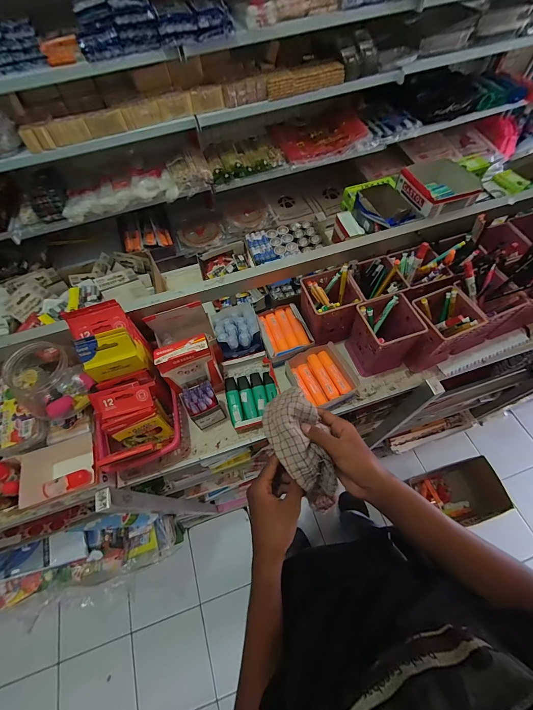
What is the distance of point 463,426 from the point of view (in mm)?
1369

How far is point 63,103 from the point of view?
1116 millimetres

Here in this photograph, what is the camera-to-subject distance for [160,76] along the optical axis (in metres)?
1.07

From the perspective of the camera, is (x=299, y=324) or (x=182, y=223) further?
(x=182, y=223)

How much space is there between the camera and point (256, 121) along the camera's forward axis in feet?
4.66

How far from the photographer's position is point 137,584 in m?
1.22

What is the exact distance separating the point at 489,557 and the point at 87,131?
1529 mm

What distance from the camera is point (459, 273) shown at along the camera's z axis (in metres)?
0.57

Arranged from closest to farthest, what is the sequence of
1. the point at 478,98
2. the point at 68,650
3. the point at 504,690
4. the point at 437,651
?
the point at 504,690 < the point at 437,651 < the point at 68,650 < the point at 478,98

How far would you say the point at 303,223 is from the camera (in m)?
0.79

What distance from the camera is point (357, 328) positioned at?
59.6cm

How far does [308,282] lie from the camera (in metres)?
0.60

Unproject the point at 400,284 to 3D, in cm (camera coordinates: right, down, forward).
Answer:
(26.3, -13.8, 56.8)

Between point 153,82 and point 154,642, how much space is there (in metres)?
2.17

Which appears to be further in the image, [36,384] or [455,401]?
[455,401]

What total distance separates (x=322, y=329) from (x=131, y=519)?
706 millimetres

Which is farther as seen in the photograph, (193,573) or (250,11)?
(193,573)

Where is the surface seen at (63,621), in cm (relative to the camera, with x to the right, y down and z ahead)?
(-79.0, 103.8, 113.2)

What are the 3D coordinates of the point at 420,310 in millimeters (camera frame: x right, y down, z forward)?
(285, -82, 538)

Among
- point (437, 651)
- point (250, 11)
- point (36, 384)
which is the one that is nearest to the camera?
point (437, 651)

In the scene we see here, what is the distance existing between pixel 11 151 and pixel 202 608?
73.50 inches

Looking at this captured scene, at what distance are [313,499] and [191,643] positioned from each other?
122.6cm

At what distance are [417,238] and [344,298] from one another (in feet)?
0.61
